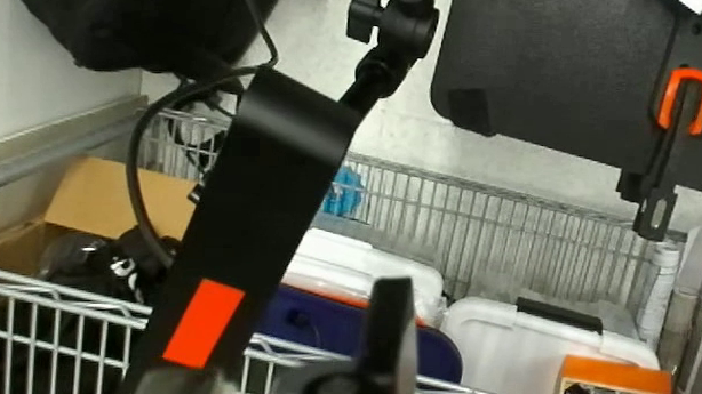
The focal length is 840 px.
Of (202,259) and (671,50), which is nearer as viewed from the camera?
(202,259)

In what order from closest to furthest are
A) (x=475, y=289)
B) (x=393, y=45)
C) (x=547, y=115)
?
(x=393, y=45) → (x=547, y=115) → (x=475, y=289)

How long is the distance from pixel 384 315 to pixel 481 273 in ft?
4.02

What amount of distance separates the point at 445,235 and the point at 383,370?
1236 millimetres

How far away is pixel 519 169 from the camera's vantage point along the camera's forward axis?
134.5 cm

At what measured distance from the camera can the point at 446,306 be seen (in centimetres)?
115.1

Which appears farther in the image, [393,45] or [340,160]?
[393,45]

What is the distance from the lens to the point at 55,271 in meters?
1.18

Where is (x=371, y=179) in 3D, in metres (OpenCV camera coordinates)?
(0.035, -0.028, 1.370)

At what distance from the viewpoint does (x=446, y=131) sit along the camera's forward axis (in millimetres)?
1365

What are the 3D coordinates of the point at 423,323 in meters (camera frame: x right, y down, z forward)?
(0.097, 0.169, 1.114)

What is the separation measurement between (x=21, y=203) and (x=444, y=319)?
0.56 meters

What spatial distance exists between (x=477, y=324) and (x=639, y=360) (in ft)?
0.72

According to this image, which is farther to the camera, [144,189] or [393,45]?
[144,189]

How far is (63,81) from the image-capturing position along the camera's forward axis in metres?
1.26

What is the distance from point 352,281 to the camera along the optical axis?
1131 millimetres

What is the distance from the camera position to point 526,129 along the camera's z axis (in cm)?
55.1

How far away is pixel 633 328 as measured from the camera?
3.716 ft

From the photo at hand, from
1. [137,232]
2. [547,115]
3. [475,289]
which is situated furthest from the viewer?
[475,289]

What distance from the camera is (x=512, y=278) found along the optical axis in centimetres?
133.1

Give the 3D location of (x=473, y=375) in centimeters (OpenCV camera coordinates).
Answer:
(16.7, 24.4, 112.9)

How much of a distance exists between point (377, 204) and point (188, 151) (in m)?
0.33

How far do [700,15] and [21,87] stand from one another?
3.057ft
